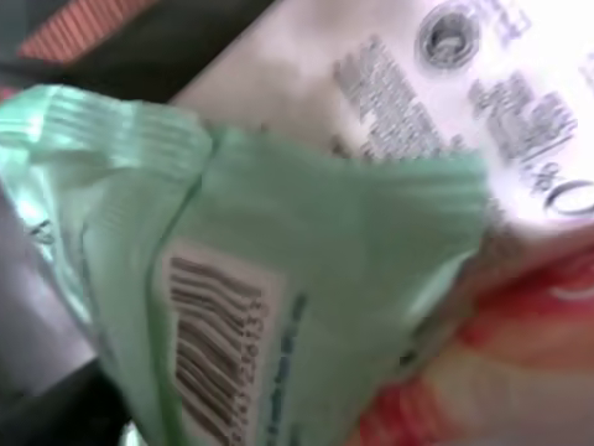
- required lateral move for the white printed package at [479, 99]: right
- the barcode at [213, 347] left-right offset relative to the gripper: left by 1 cm
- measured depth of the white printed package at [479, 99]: 6 cm
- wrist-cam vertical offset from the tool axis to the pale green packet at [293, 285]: up by 4 cm
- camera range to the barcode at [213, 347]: 6 cm
